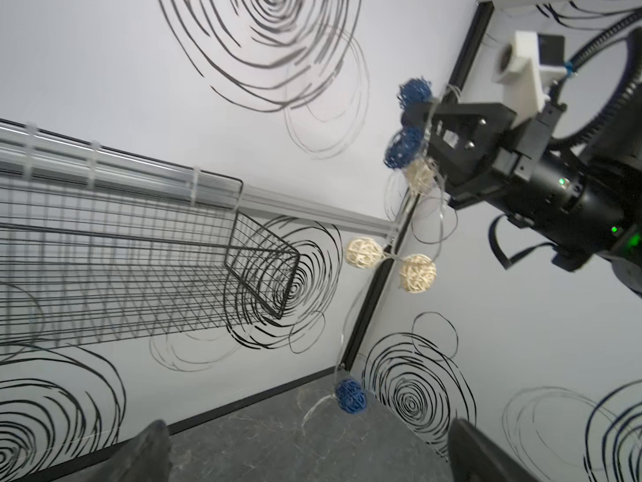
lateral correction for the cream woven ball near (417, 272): Right.
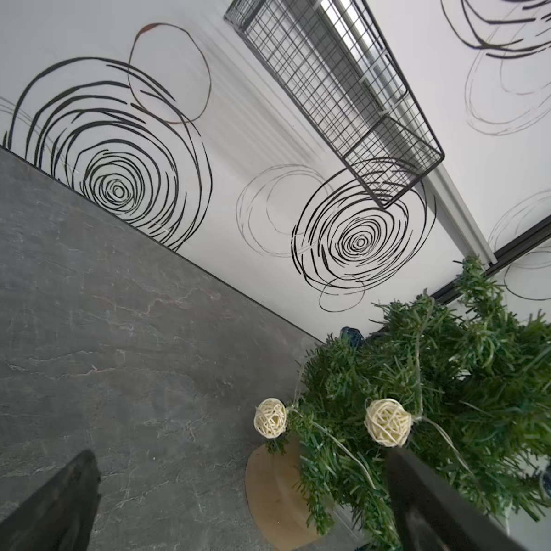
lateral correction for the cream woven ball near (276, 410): Right.
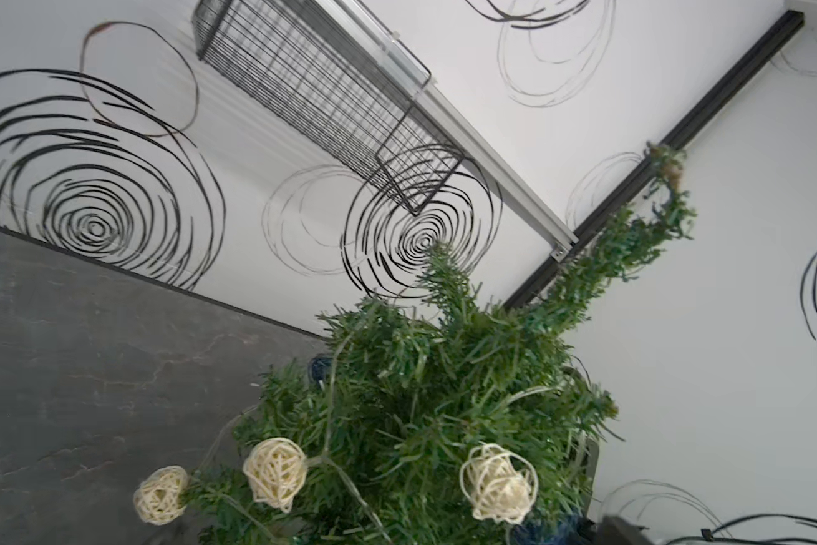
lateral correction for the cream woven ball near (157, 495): Left.
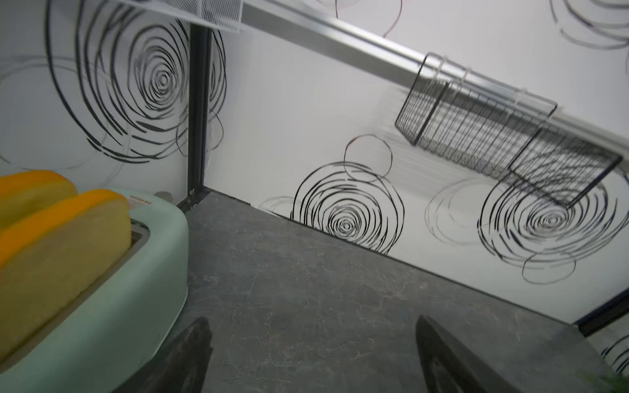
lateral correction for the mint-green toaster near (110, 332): Left.
